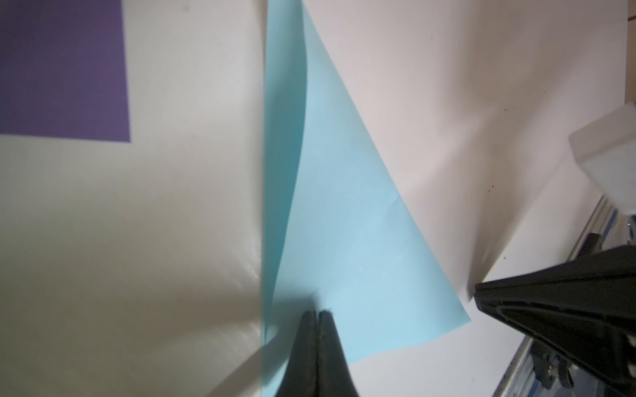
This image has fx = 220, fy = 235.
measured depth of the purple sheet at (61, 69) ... 0.053 m.
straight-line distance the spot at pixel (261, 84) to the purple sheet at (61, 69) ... 0.048 m.
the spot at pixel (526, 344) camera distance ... 0.233 m.
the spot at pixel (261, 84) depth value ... 0.074 m.
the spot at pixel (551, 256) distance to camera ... 0.241 m.
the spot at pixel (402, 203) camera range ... 0.113 m.
